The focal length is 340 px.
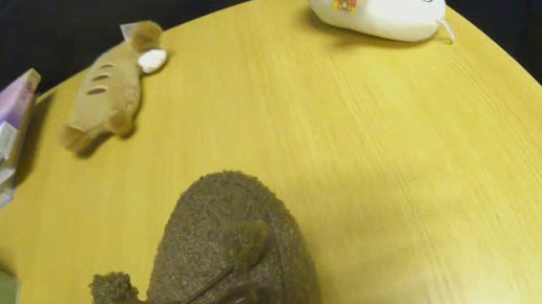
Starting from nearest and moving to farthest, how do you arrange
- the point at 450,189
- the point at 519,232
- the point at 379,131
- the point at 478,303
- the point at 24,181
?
1. the point at 478,303
2. the point at 519,232
3. the point at 450,189
4. the point at 379,131
5. the point at 24,181

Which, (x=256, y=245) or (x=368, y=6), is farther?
(x=368, y=6)

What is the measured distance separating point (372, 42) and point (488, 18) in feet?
1.749

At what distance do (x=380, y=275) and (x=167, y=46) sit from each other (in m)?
0.569

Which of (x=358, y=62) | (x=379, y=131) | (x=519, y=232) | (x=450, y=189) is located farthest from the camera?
(x=358, y=62)

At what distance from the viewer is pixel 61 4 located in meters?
0.549

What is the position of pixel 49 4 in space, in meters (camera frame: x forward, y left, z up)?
(0.538, 0.458, 0.371)

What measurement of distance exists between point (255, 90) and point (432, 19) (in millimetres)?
233

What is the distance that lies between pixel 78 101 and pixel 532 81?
577mm

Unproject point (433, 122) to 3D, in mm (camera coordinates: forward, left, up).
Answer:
(301, -152, 37)

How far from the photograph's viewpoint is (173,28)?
0.657 m

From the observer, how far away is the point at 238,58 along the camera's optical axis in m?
0.482

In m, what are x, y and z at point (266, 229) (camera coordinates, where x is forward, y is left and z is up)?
(0.150, 0.002, -0.039)

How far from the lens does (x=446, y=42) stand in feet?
1.229

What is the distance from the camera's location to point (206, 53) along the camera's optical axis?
526mm

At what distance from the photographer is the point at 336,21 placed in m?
0.404

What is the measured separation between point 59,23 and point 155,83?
34.2 centimetres

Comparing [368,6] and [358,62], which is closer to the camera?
[368,6]

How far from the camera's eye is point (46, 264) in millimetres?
344

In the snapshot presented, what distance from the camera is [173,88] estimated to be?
1.588 feet

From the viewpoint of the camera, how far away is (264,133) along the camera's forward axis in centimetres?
35.8

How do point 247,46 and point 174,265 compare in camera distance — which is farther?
point 247,46

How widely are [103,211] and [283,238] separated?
0.298 m
